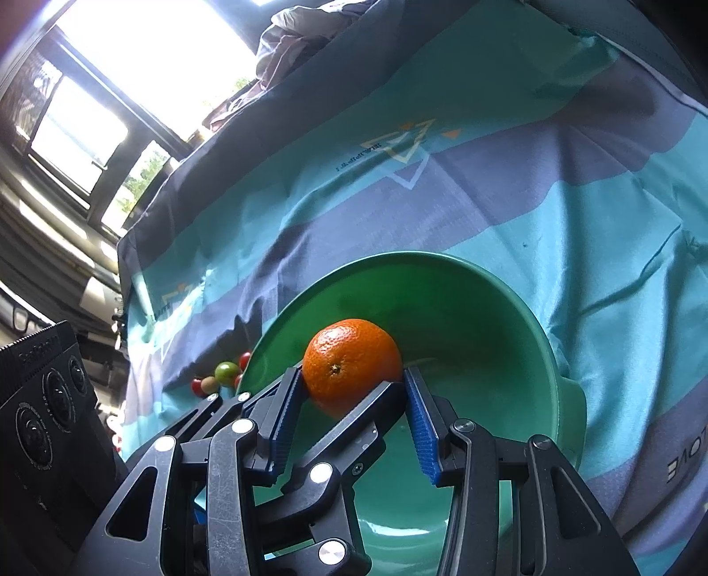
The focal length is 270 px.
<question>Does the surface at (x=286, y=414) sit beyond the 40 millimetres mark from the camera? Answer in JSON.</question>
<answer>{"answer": true}</answer>
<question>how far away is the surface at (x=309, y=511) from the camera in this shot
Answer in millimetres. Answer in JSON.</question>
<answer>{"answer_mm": 56}</answer>
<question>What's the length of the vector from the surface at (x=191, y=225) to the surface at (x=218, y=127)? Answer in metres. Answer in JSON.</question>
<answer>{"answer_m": 0.252}</answer>
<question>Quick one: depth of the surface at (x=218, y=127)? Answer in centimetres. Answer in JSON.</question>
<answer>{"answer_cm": 50.1}</answer>
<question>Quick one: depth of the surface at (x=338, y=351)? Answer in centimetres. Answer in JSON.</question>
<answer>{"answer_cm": 10.7}</answer>
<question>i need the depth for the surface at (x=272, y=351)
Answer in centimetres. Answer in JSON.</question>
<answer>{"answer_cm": 20.6}</answer>
